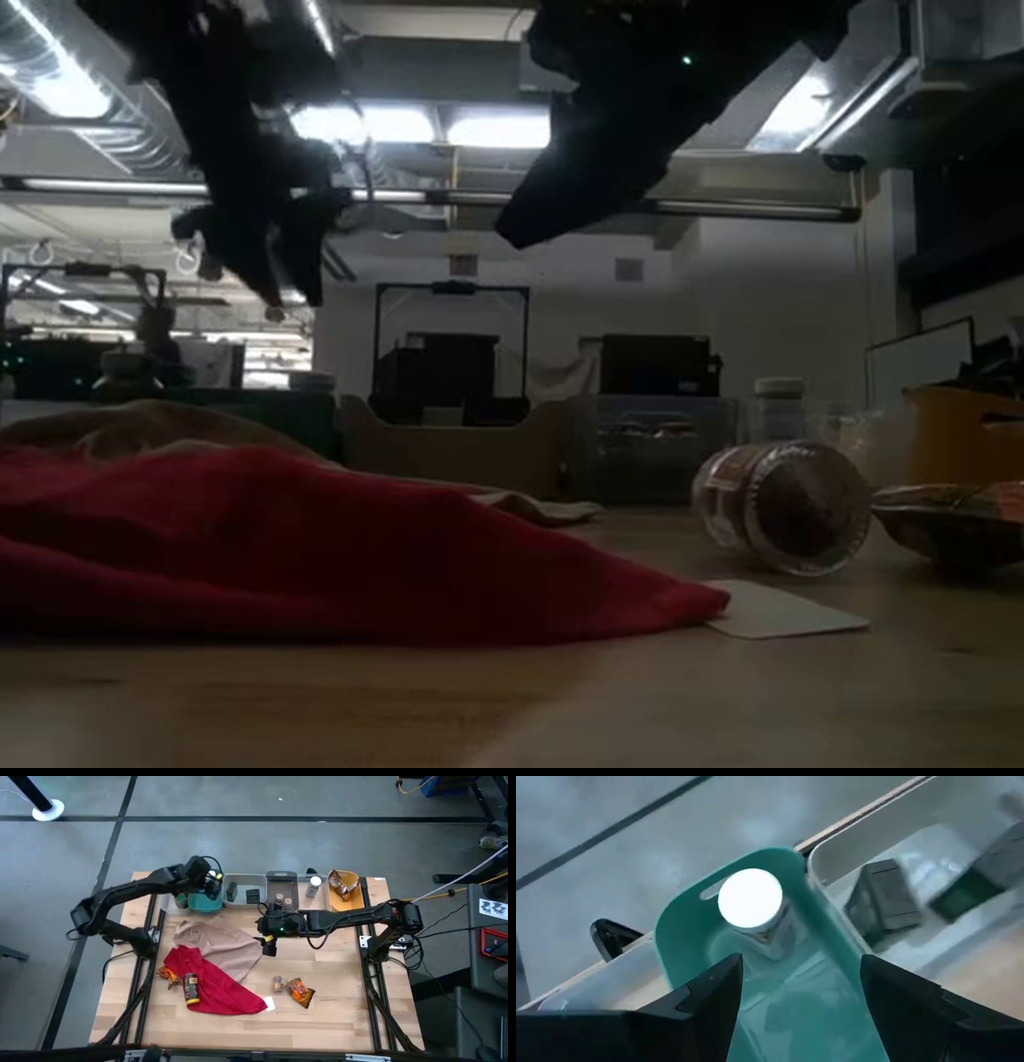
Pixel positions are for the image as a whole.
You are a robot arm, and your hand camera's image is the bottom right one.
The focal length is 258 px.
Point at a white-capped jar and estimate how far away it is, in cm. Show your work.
Location: (752, 907)
Edges: (741, 932), (782, 891)
Span in pixels = sqrt((782 - 741)^2 + (932 - 891)^2) = 58 px
Physical span ≈ 4.0 cm
Depth = focal length * physical span / span in pixels = 258 * 4.0 / 58 = 17.8 cm
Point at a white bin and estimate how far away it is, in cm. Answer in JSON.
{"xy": [961, 823], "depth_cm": 27.2}
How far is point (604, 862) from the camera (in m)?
1.428
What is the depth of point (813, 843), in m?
0.288
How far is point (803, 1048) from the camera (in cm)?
24.2
